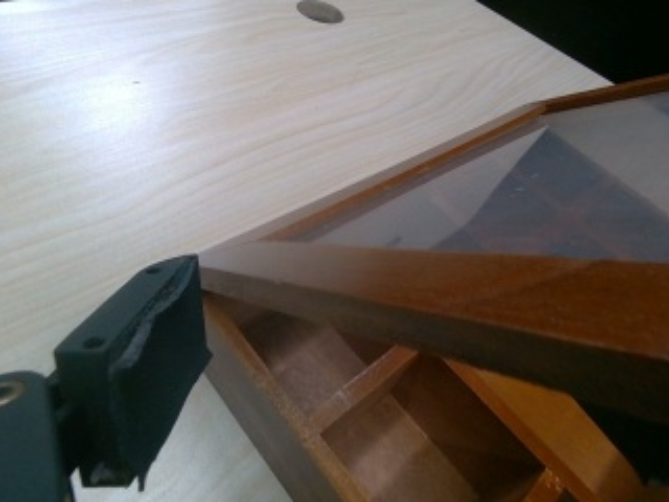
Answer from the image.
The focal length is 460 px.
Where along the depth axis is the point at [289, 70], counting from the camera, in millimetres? I'd say 378 mm.
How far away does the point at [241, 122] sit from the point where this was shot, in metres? Roughly 0.319 m from the viewpoint.
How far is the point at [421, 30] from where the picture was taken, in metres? 0.492 m, roughly.
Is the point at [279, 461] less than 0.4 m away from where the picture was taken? yes
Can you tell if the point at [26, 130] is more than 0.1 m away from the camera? yes
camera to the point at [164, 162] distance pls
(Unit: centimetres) The point at [164, 162] sits about 27.7 cm away.
